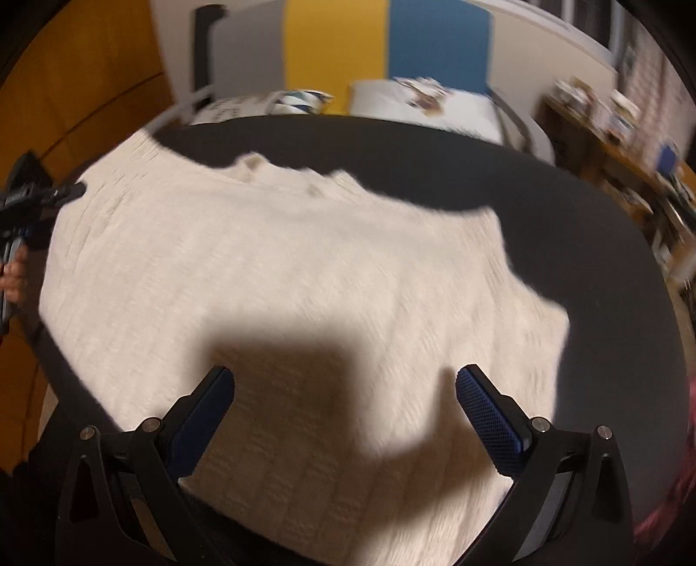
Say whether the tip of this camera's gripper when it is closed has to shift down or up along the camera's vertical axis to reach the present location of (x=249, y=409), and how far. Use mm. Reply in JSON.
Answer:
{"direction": "down", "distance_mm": 27}

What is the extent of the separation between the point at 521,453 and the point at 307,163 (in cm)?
35.3

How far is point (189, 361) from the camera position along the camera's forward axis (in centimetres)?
14.0

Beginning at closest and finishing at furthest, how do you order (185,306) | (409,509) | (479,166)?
(409,509)
(185,306)
(479,166)

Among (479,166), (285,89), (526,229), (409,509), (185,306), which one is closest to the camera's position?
(409,509)

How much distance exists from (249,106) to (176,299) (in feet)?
2.668

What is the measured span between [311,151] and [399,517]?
1.297 feet

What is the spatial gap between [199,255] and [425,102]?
76.9 centimetres

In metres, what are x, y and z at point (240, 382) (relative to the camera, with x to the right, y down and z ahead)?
(-0.057, 0.051, 0.136)

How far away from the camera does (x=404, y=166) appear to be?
30.5cm

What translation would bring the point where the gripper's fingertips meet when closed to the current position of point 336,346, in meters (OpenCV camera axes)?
(-0.005, -0.006, 0.018)

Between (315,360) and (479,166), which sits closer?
(315,360)

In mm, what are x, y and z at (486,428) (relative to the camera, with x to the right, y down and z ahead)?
(51, 49, 76)

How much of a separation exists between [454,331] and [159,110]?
1.767 m

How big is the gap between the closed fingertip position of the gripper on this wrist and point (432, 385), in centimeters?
5.1

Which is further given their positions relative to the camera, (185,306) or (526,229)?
(526,229)

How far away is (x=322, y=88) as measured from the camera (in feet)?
2.576

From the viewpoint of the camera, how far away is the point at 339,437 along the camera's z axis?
0.399ft

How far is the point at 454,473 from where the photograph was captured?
0.353 ft

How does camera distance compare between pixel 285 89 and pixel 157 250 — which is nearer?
pixel 157 250

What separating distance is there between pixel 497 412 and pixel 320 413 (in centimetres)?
8.8

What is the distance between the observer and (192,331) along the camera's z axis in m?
0.151

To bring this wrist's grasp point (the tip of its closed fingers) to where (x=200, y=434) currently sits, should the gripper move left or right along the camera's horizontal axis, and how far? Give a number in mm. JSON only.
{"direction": "left", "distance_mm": 51}

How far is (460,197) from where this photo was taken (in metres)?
0.271

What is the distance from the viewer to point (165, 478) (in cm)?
4.3

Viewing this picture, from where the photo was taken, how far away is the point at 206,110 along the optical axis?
2.329 ft

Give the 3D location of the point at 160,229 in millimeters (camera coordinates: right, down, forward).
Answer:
(-166, -56, 198)
